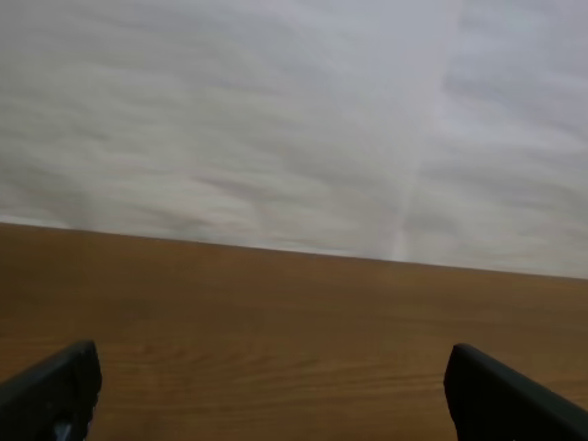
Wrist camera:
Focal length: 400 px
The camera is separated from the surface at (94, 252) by 58.0 centimetres.
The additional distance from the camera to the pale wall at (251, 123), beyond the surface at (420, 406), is 18.3 centimetres.
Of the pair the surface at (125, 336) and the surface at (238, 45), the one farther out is the surface at (238, 45).
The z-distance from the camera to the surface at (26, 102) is 54.4 centimetres.
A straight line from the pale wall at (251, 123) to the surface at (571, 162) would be 52.0 centimetres long.
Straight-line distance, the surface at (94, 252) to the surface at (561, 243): 79.0 centimetres.
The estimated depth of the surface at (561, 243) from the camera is 73.3 centimetres.
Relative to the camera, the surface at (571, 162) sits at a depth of 66.9 centimetres.
